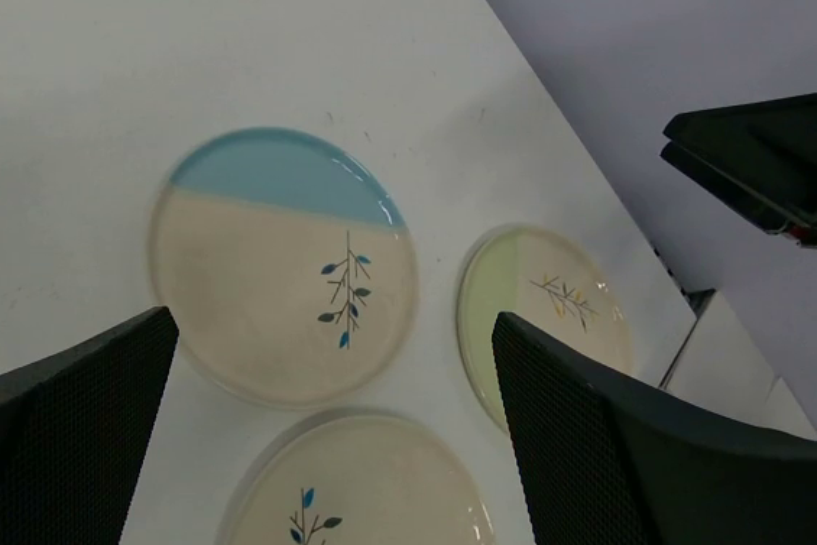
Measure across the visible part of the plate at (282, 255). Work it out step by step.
Physical span ≈ 20.6 cm
Edges: (221, 136), (346, 393)
Span in pixels = √((346 - 221)² + (393 - 136)²) = 286 px
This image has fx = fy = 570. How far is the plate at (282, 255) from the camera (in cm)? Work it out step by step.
Depth = focal length × physical span / span in pixels = 570 × 20.6 / 286 = 41.1 cm
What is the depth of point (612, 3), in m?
0.587
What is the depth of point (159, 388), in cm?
14.4
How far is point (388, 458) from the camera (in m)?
0.396
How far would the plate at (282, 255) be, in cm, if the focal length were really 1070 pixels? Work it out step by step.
Depth = focal length × physical span / span in pixels = 1070 × 20.6 / 286 = 77.1 cm
